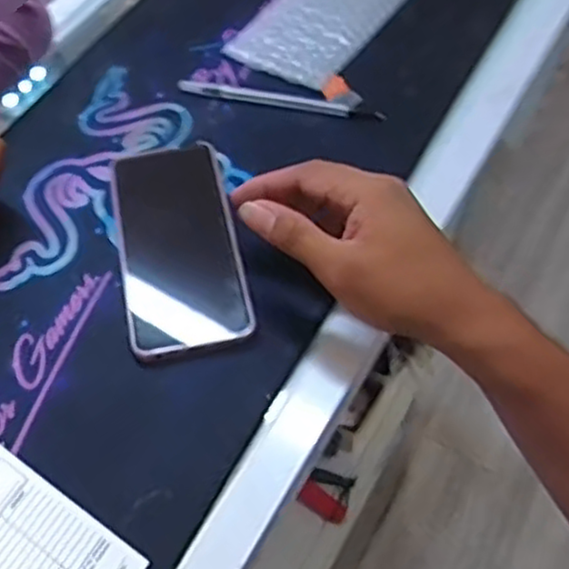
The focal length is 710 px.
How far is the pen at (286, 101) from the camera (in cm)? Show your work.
Edges: (181, 91), (365, 106)
Physical size across the view ≈ 14.3 cm
Size in pixels = √((365 − 181)² + (106 − 91)²) = 185 px
Distance from the camera = focal length × physical size / size in pixels = 710 × 14.3 / 185 = 54.9 cm
